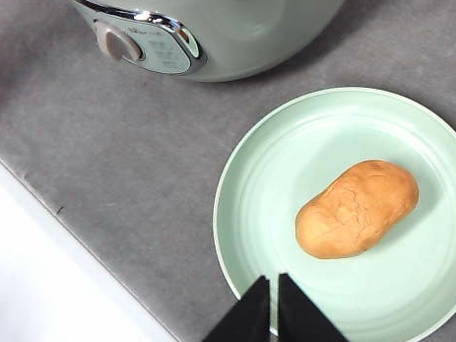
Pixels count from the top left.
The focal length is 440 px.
> distance from camera to the potato?
A. 152 millimetres
B. 78 millimetres
C. 40 millimetres
D. 295 millimetres
D
> distance from camera to the steamer?
A. 93 millimetres
B. 172 millimetres
C. 320 millimetres
D. 50 millimetres
C
> distance from camera to the green plate?
A. 574 millimetres
B. 989 millimetres
C. 193 millimetres
D. 333 millimetres
D
> Ignore everything else; how wide is the potato?
A. 30 millimetres
B. 50 millimetres
B
> How far does the potato extend at its longest?
A. 89 millimetres
B. 20 millimetres
C. 33 millimetres
D. 54 millimetres
A
